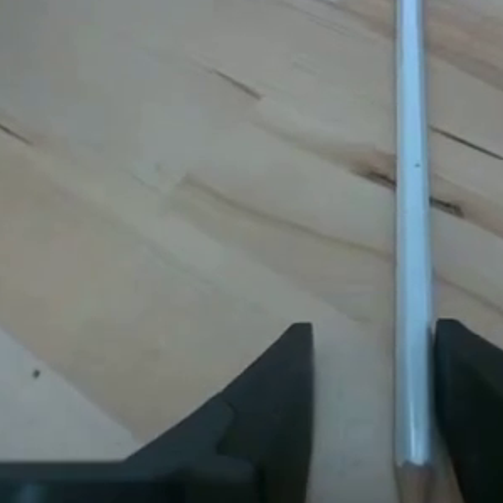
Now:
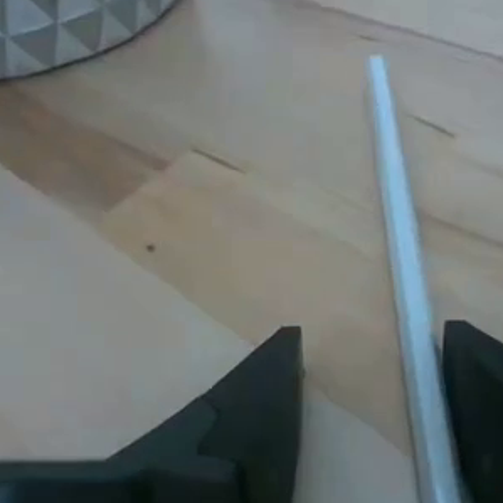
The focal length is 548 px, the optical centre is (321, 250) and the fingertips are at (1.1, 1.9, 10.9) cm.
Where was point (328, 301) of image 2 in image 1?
[107, 296]
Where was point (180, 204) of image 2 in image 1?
out of view
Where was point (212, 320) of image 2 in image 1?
out of view
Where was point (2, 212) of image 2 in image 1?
out of view
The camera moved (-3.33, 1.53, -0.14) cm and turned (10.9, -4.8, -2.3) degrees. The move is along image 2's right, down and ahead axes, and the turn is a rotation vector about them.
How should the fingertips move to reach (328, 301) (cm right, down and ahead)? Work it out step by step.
Same point in image 1: (107, 296)
Lens distortion: small
Without the rotation = (107, 296) rotated by (-10.9, 4.8, 2.3) degrees = (149, 393)
Parallax in x = 149 - 328 = -179 px
Pixels from centre = 149 - 321 = -172 px
Depth = (focal length * move right - pixels from centre * move ahead) / parallax = (548 * (-3.33) - (-172) * (-0.14)) / (-179) = (-1824.84 - 24.08) / (-179) = -1848.92 / (-179) = 10.3 cm
Right of the camera = (x - centre x) * depth / focal length = (328 - 321) * 10.3 / 548 = 0.1 cm
Down from the camera = (y - centre y) * depth / focal length = (301 - 250) * 10.3 / 548 = 1.0 cm
From the fingertips = (right, down, depth) - fingertips = (0.1, 1.0, 10.3) - (1.1, 1.9, 10.9) = (-1.0, -0.9, -0.6) cm
Would the fingertips close on that exact spot? maybe
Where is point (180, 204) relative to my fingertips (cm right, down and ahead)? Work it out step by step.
Same point in image 1: out of view, so can't triangulate
Depth by eye ~ 11.4 cm
Right of the camera = (x - centre x) * depth / focal length = (180 - 321) * 11.4 / 548 = -2.9 cm
Down from the camera = (y - centre y) * depth / focal length = (204 - 250) * 11.4 / 548 = -1.0 cm
From the fingertips = (right, down, depth) - fingertips = (-2.9, -1.0, 11.4) - (1.1, 1.9, 10.9) = (-4.0, -2.9, 0.5) cm
Would the fingertips close on that exact spot? no
